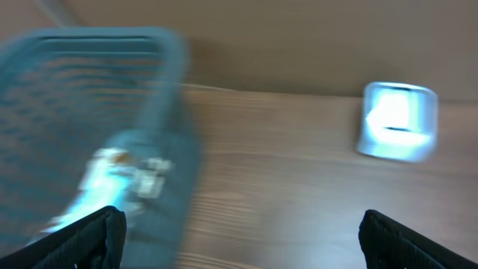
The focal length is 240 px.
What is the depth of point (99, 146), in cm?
52.4
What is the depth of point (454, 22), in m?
0.37
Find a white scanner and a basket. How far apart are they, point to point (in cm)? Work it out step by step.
White scanner: at (399, 122), depth ~ 43.4 cm
Basket: at (90, 112), depth ~ 48.1 cm
Offset across the image ~ 58.6 cm
Depth offset = 48.1 - 43.4 = 4.7 cm
Total distance = sqrt(offset across the image**2 + depth offset**2) = sqrt(58.6**2 + 4.7**2) = 58.8 cm
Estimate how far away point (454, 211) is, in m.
0.42
